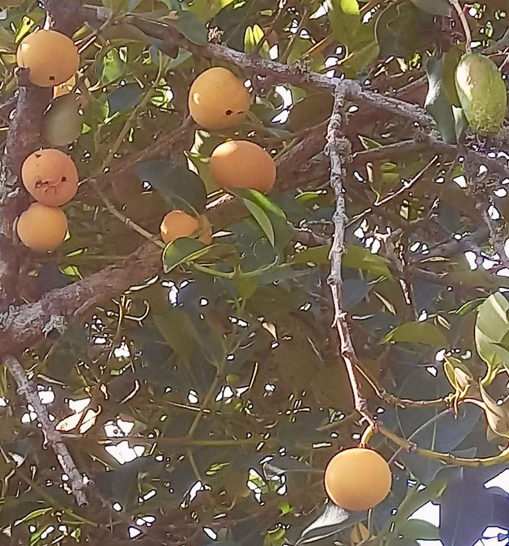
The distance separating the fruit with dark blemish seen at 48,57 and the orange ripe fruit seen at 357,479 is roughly 30.3 centimetres.
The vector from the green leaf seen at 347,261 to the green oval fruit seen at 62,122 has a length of 20.1 centimetres.
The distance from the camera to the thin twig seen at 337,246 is 59.0 centimetres.
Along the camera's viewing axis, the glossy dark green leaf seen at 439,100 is 71.2 centimetres out.
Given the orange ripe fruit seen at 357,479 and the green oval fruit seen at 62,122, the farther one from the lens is the green oval fruit.
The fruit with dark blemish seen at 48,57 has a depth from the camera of 71.8 centimetres.
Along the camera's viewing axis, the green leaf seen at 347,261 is 69.1 centimetres out.
